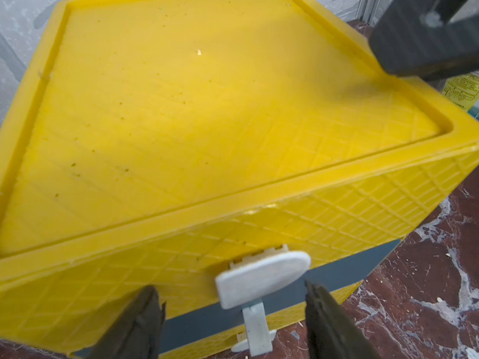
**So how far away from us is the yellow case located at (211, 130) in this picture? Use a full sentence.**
The scene depth at the yellow case is 11 cm.

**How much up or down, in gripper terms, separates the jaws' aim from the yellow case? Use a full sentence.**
Aligning the fingers with the yellow case, as seen in the wrist camera, takes a vertical move of 5 cm up.

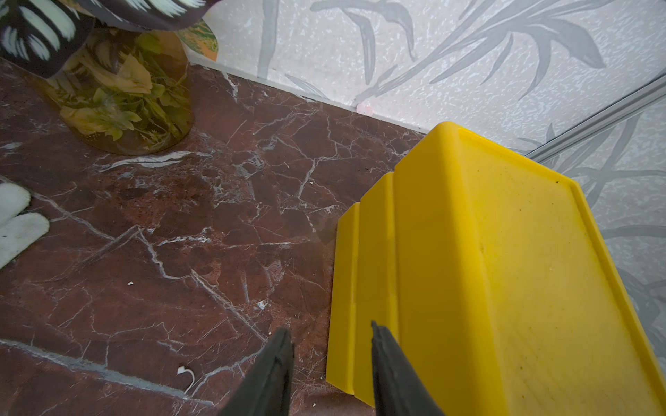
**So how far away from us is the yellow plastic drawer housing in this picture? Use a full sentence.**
The scene depth at the yellow plastic drawer housing is 14 cm.

